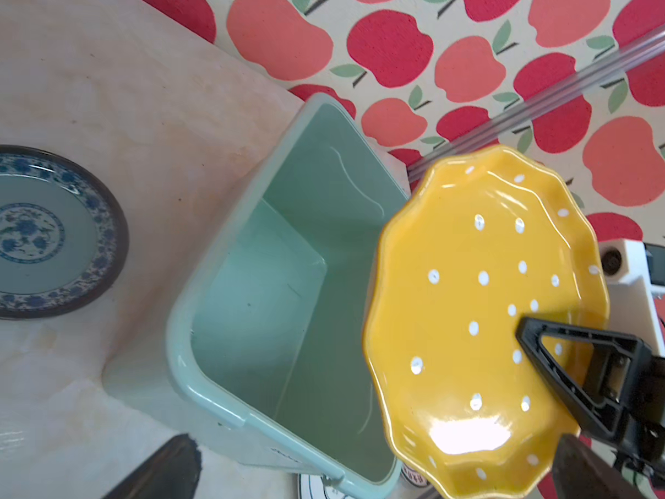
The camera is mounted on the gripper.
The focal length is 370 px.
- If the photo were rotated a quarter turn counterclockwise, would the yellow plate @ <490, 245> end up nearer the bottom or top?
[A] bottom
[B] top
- [B] top
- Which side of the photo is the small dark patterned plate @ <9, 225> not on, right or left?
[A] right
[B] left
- [A] right
